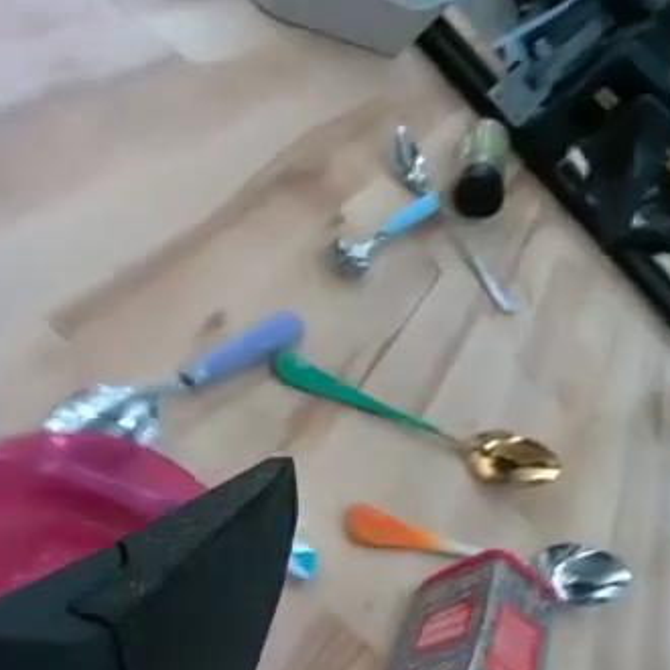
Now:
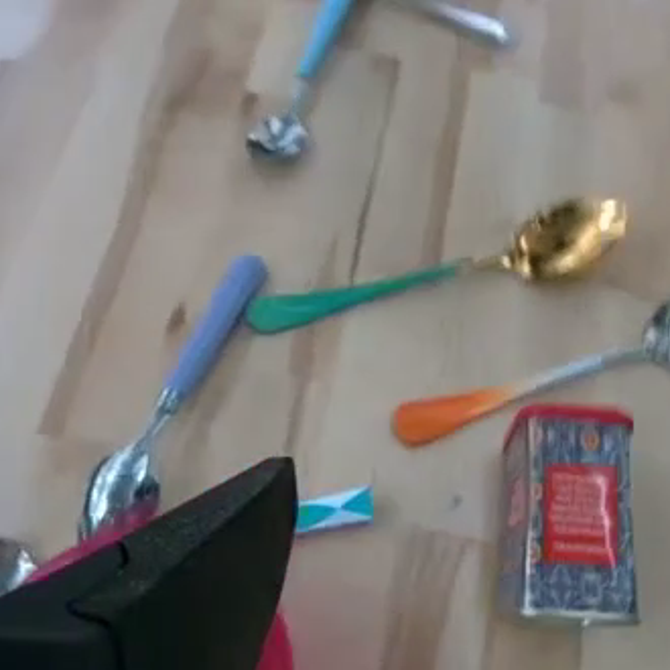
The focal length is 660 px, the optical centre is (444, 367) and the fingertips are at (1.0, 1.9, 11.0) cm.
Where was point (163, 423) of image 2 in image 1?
[176, 389]
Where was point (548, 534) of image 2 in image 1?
[491, 652]
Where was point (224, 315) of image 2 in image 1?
[264, 345]
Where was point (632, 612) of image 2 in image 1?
out of view
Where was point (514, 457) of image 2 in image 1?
[444, 591]
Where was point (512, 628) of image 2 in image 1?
out of view
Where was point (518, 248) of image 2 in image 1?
[481, 447]
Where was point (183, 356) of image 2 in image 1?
[221, 350]
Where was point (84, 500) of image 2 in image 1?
[62, 401]
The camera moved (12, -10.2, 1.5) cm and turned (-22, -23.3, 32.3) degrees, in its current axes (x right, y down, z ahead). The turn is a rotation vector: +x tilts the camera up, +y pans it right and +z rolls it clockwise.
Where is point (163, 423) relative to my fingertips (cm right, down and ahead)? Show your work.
Match in image 1: (176, 389)
Lens distortion: small
Corrected for the turn = (176, 389) rotated by (22, 23.3, -32.3) degrees = (424, 208)
Shift in x = 424 - 163 = 261 px
Pixels from centre = 424 - 444 = -20 px
Depth = (focal length · move right - pixels from centre · move ahead) / shift = (660 · 12 - (-20) · 1.5) / 261 = (7920 - (-30)) / 261 = 7950 / 261 = 30.5 cm
Right of the camera = (x - centre x) · depth / focal length = (163 - 444) · 30.5 / 660 = -13.0 cm
Down from the camera = (y - centre y) · depth / focal length = (423 - 367) · 30.5 / 660 = 2.6 cm
Offset = (right, down, depth) - fingertips = (-13.0, 2.6, 30.5) - (1.0, 1.9, 11.0) = (-14.0, 0.7, 19.5) cm
Is that point where the fingertips would close? no
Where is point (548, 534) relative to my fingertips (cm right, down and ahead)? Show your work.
Match in image 1: (491, 652)
Lens distortion: small
Corrected for the turn = (491, 652) rotated by (22, 23.3, -32.3) degrees = (851, 261)
Shift in x = 851 - 548 = 303 px
Pixels from centre = 851 - 444 = 407 px
Depth = (focal length · move right - pixels from centre · move ahead) / shift = (660 · 12 - 407 · 1.5) / 303 = (7920 - 610.5) / 303 = 7309.5 / 303 = 24.1 cm
Right of the camera = (x - centre x) · depth / focal length = (548 - 444) · 24.1 / 660 = 3.8 cm
Down from the camera = (y - centre y) · depth / focal length = (534 - 367) · 24.1 / 660 = 6.1 cm
Offset = (right, down, depth) - fingertips = (3.8, 6.1, 24.1) - (1.0, 1.9, 11.0) = (2.8, 4.2, 13.1) cm
Is that point where the fingertips would close? no
